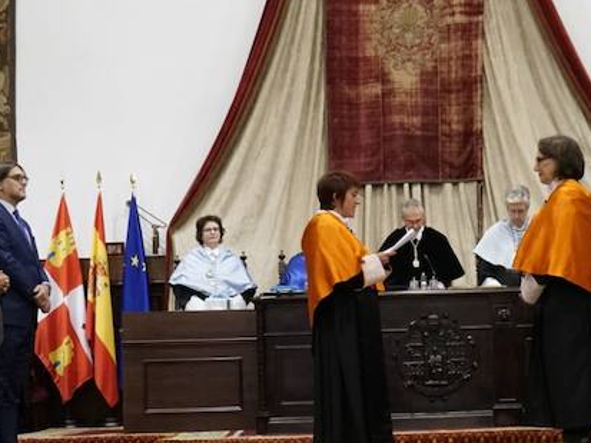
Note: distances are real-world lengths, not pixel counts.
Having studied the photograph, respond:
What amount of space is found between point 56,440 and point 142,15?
4692 millimetres

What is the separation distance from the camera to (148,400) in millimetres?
8962

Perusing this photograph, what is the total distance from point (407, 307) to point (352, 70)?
141 inches

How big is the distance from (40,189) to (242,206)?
6.06 ft

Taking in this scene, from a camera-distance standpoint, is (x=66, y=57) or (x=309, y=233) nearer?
(x=309, y=233)

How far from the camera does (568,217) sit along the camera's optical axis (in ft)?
19.4

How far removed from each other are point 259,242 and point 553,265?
5543 millimetres

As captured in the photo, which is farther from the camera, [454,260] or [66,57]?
[66,57]

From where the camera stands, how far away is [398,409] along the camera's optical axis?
8194 millimetres

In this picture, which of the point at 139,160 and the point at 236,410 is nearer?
the point at 236,410

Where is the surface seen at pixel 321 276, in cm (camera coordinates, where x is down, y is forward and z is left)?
(27, 603, -13)

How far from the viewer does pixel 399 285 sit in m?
9.46

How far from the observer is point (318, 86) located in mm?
11406

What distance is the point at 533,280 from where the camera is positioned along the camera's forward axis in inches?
235

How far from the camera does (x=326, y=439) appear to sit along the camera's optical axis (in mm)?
5992

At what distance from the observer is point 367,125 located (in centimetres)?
1123

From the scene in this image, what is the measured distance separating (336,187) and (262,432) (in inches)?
113

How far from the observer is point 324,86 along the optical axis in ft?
37.4

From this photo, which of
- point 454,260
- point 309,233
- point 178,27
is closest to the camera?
point 309,233

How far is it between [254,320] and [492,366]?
1812mm

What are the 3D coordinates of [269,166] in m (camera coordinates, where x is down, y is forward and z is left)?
(-0.50, 11.27, 0.23)

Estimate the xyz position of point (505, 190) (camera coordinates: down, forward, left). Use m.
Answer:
(-0.28, 11.00, -1.90)

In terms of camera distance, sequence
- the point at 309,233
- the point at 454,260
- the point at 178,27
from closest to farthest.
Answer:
the point at 309,233 < the point at 454,260 < the point at 178,27
